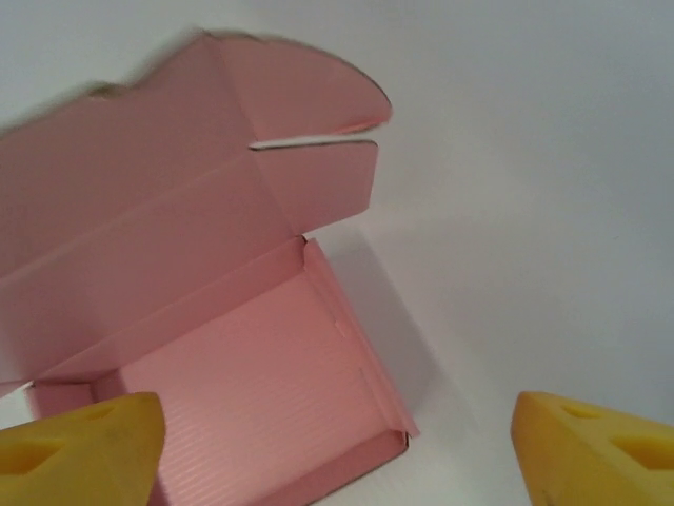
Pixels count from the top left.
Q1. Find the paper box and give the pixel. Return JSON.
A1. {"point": [243, 369]}

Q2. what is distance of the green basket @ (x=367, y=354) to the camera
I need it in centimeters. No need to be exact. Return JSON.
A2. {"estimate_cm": null}

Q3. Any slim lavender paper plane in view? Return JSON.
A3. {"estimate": false}

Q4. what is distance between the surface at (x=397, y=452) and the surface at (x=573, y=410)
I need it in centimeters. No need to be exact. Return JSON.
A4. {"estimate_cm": 15}

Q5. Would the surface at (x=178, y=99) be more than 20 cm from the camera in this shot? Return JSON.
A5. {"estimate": false}

